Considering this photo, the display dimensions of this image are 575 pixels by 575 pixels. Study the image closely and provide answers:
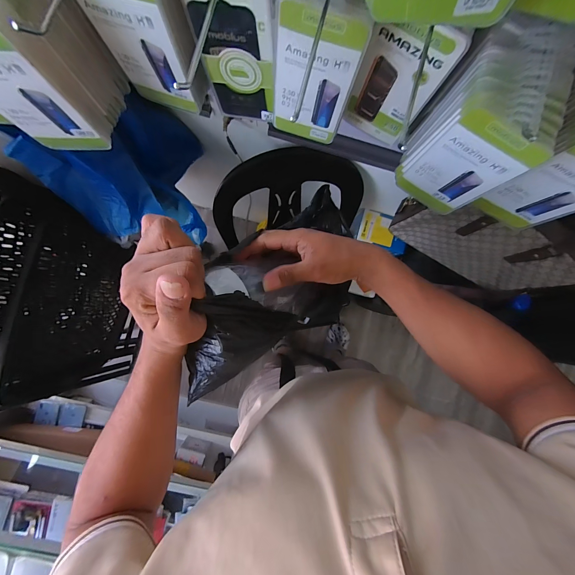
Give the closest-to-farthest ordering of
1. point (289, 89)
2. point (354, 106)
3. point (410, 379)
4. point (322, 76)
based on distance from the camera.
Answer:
point (322, 76) → point (289, 89) → point (354, 106) → point (410, 379)

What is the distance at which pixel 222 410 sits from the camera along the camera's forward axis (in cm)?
125.7

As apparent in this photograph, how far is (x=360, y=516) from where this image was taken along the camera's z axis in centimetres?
17.4

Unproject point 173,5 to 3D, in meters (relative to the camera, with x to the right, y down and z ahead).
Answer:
(-0.107, -0.265, 0.254)

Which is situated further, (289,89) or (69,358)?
(69,358)

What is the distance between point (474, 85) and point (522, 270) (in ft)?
1.67

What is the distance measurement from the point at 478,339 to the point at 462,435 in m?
0.11

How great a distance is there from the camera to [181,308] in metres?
0.19

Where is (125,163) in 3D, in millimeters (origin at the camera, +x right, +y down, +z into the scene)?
(-323, -247, 539)

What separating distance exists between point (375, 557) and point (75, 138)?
0.51 meters

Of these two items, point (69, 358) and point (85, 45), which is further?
point (69, 358)

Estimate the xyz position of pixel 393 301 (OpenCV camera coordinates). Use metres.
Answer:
(0.131, 0.017, 0.335)

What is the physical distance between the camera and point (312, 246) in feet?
1.03

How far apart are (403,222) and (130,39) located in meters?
0.59

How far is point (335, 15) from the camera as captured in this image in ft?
0.78

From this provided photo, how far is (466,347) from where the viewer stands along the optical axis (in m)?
0.30

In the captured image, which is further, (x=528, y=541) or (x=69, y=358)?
(x=69, y=358)

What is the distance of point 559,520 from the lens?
6.34 inches

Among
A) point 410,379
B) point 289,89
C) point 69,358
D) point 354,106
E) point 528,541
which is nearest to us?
point 528,541

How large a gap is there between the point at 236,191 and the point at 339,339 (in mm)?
902

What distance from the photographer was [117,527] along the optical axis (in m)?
0.25

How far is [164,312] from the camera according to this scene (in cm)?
19.2

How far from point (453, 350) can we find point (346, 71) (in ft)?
1.08
